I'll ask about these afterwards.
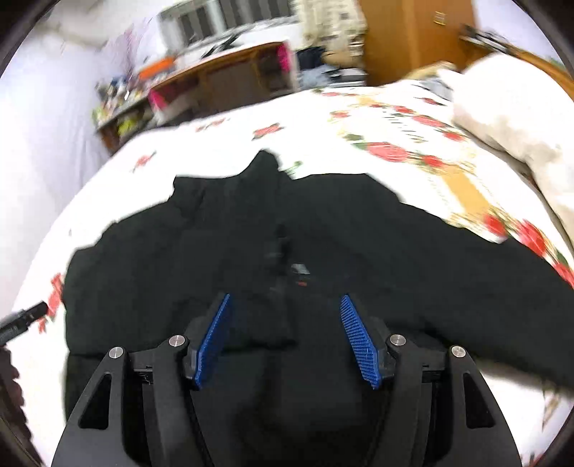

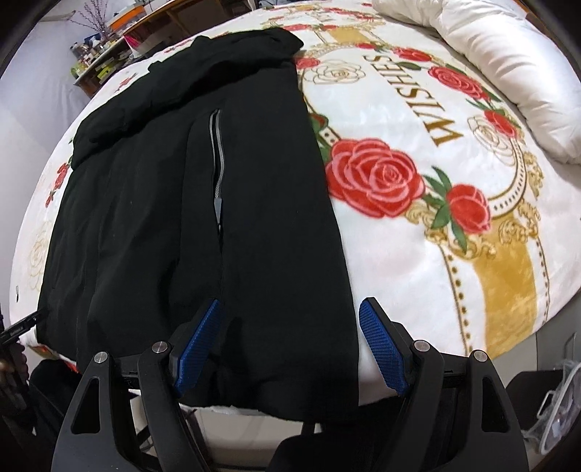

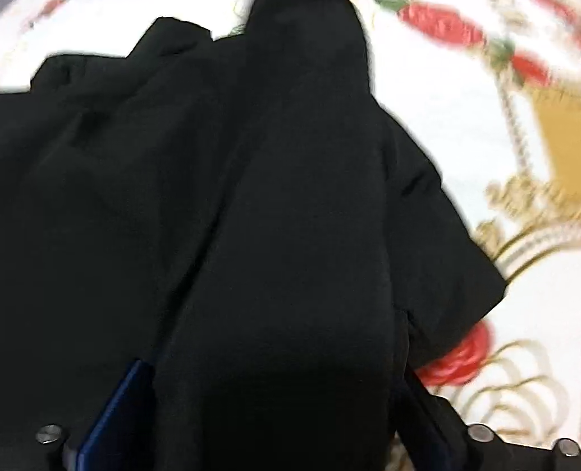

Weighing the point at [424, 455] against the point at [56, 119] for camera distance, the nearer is the point at [424, 455].
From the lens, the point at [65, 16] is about 0.469 metres away.
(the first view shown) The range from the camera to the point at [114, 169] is 0.686 metres.
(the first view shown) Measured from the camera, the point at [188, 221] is 0.296 metres away.
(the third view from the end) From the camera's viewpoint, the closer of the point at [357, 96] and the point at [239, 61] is the point at [357, 96].
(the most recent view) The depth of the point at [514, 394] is 0.147 metres.
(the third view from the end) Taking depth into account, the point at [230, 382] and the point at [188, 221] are 0.225 metres apart.
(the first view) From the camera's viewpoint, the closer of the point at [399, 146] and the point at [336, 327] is the point at [336, 327].
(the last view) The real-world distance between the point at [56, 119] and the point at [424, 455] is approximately 0.211 metres.
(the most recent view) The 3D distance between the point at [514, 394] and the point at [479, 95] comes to 0.224 metres.
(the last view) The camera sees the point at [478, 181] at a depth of 0.206 metres.
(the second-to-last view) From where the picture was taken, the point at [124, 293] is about 0.137 metres away.
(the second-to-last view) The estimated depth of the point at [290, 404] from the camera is 0.104 metres.
